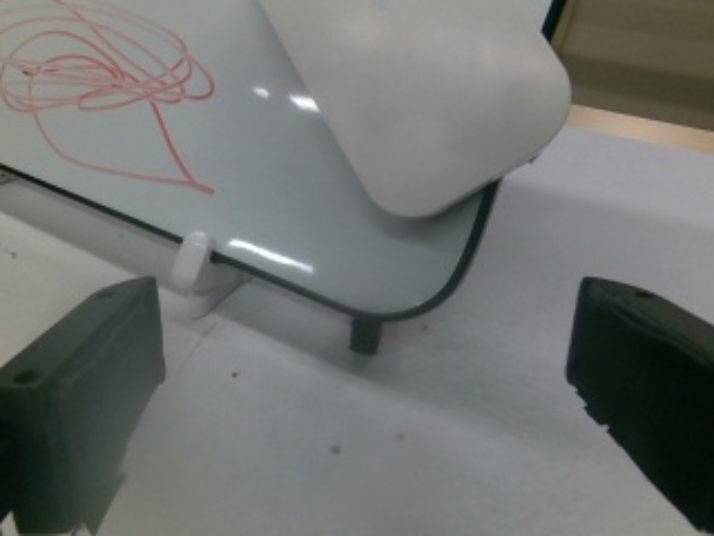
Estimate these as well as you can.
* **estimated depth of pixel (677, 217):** 27.3 cm
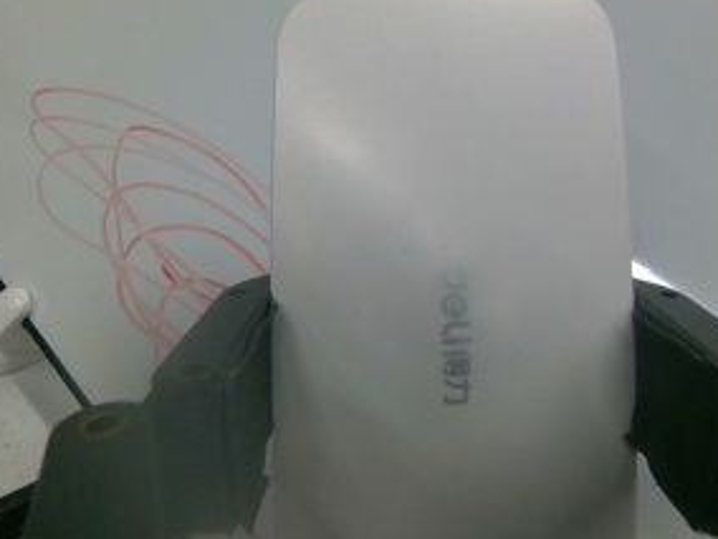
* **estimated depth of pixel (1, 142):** 21.4 cm
